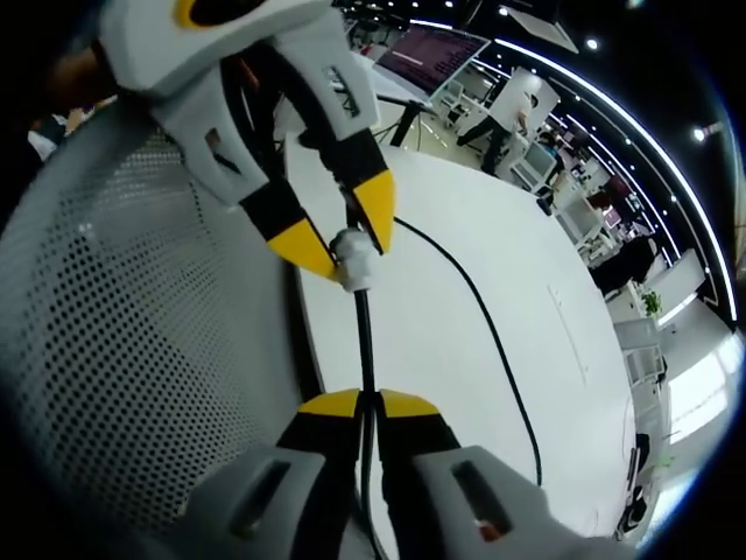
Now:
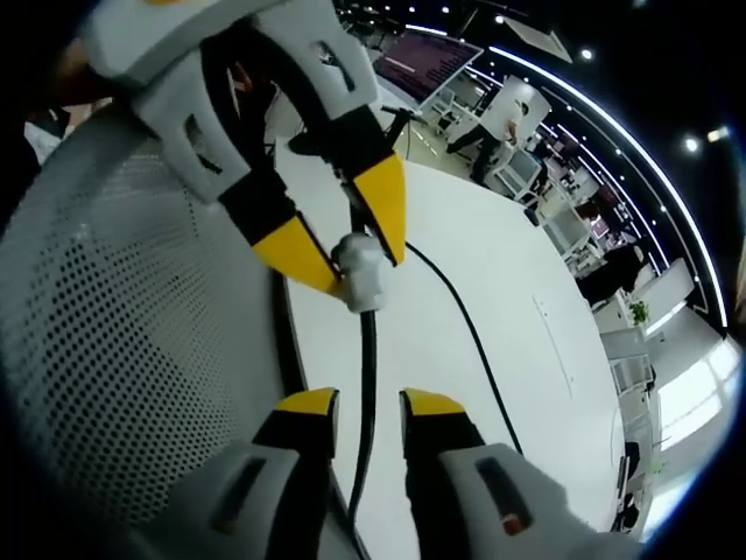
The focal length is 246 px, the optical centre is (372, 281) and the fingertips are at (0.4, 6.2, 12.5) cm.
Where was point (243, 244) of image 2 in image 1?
[258, 239]
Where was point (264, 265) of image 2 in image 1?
[274, 258]
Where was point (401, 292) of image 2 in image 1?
[412, 279]
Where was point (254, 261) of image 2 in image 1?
[265, 255]
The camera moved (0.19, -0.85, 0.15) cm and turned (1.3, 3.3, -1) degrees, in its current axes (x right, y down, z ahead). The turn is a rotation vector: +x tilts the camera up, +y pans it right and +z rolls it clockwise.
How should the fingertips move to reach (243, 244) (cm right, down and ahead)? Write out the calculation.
Match in image 1: (258, 239)
Lens distortion: too large to triangulate
Depth by eye ≈ 28.5 cm
Right of the camera ≈ -16.7 cm
Down from the camera ≈ -4.8 cm
Offset = (right, down, depth) − fingertips = (-16.7, -4.8, 28.5) − (0.4, 6.2, 12.5) = (-17.1, -11.0, 16.0) cm
Would the fingertips close on that exact spot? no
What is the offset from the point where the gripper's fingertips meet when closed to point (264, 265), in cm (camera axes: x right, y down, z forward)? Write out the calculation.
Match in image 1: (274, 258)
Lens distortion: small
Without the rotation = (274, 258) rotated by (-1.3, -3.3, 1) degrees = (258, 261)
Parallax in x = 258 − 264 = -6 px, too small to triangulate
Depth by eye ≈ 28.6 cm
Right of the camera ≈ -13.5 cm
Down from the camera ≈ -2.1 cm
Offset = (right, down, depth) − fingertips = (-13.5, -2.1, 28.6) − (0.4, 6.2, 12.5) = (-13.9, -8.3, 16.1) cm
Would the fingertips close on that exact spot? no
